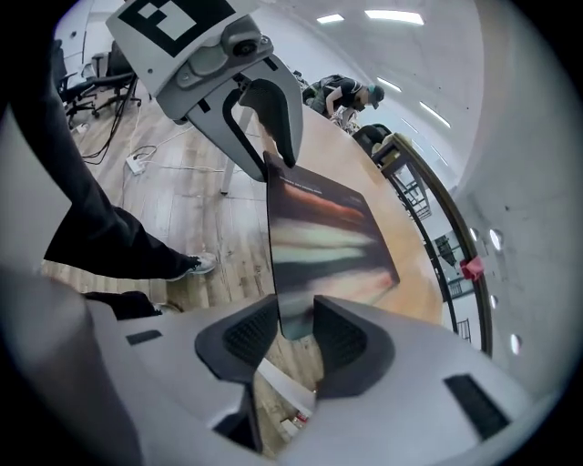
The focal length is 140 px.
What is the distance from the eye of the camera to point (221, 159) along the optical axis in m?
1.11

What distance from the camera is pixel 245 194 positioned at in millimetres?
1068

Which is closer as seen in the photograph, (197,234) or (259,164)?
(259,164)

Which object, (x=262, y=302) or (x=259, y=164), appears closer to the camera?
(x=262, y=302)

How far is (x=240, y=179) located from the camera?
1.11m

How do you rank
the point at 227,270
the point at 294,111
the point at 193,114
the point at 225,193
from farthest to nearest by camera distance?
the point at 225,193
the point at 227,270
the point at 294,111
the point at 193,114

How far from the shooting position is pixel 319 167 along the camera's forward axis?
305 mm

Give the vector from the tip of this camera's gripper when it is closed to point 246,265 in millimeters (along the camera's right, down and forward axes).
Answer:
(-288, 188, 719)

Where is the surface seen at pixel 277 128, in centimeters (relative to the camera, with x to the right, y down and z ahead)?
(-1.7, -10.7, 13.0)

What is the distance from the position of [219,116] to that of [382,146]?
1.19m

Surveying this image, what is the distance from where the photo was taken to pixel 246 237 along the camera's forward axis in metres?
0.91

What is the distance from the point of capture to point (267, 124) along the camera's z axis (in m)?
0.14

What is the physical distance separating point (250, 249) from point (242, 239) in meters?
0.09

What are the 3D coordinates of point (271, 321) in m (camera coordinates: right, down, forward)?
(-0.017, 0.076, 0.098)

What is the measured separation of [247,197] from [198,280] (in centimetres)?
70.2

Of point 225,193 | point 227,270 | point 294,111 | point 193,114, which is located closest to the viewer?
point 193,114

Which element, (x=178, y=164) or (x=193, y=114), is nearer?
(x=193, y=114)

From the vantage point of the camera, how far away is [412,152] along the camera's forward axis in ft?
2.29

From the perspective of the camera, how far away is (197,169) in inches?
37.09

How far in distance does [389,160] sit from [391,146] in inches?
4.51

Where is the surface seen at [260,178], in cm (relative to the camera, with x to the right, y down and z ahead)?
(-3.5, -5.3, 14.3)

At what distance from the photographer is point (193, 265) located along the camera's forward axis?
61.5 cm

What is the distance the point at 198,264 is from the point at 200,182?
0.64 m

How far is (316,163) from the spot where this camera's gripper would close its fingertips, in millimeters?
296

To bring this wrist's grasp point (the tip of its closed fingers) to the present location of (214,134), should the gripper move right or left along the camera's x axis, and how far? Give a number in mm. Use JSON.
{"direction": "left", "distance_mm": 62}

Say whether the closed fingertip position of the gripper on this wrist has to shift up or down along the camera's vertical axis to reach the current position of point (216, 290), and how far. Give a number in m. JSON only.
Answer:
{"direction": "down", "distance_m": 0.306}

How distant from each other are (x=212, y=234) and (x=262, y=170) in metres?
0.83
